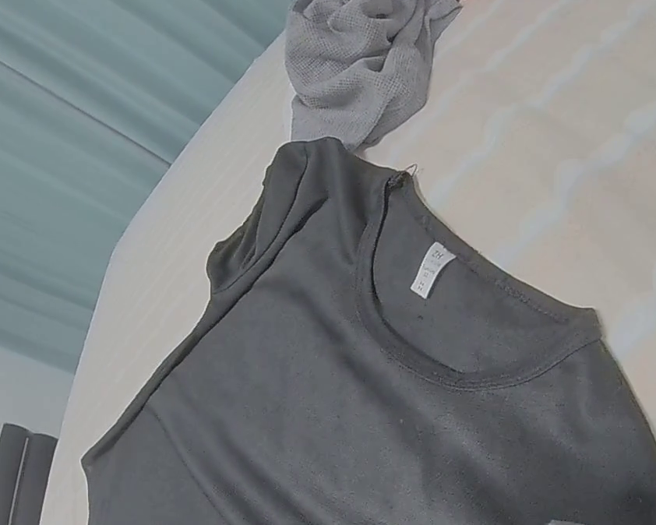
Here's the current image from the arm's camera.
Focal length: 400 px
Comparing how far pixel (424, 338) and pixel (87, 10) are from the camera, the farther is pixel (87, 10).
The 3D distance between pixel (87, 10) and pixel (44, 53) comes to 23cm.
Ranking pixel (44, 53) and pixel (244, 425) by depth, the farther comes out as pixel (44, 53).
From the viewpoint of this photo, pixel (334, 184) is 34cm away.
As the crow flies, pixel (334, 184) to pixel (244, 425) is 21cm.
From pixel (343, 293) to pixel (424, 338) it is 8cm.
